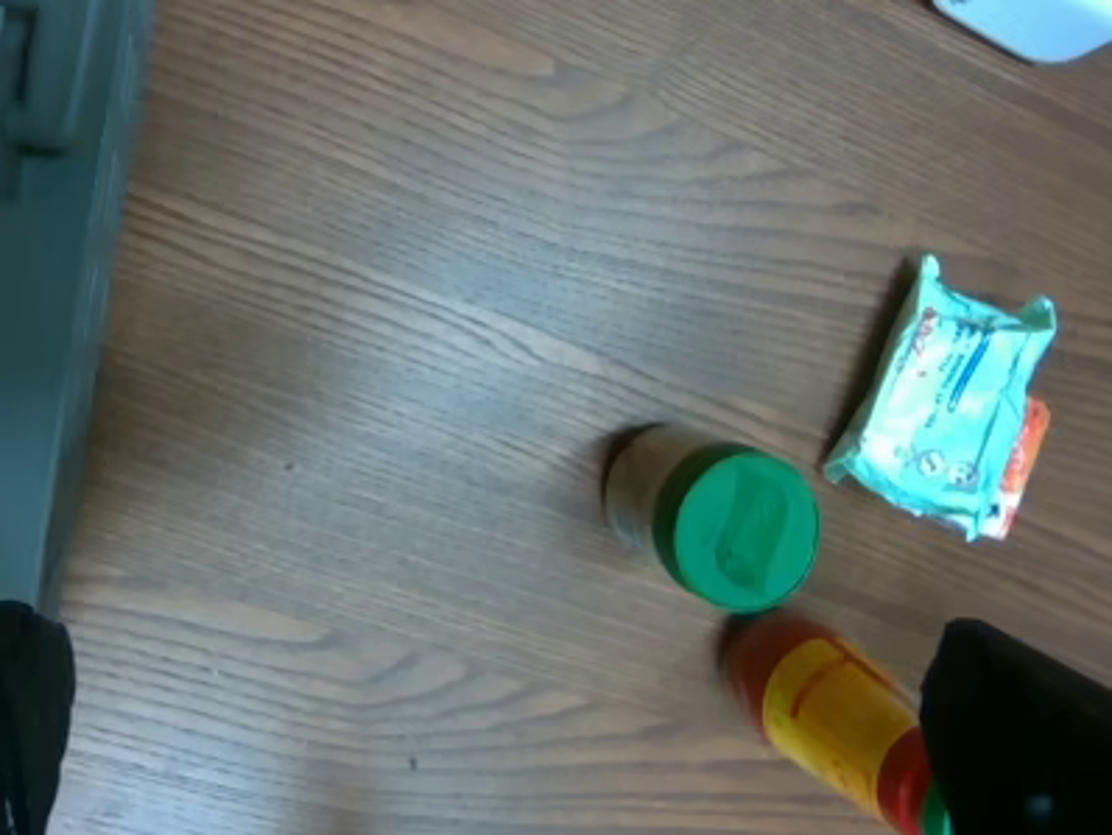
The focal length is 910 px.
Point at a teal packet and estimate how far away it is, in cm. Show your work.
Location: (923, 448)
Edges: (902, 507), (985, 305)
Span in the image = √((985 − 902)² + (507 − 305)²) = 218 px
Real span ≈ 10.9 cm
Depth = focal length × real span ÷ span in the image = 910 × 10.9 ÷ 218 = 45.5 cm
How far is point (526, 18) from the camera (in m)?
0.43
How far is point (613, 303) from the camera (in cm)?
44.0
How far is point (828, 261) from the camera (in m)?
0.47
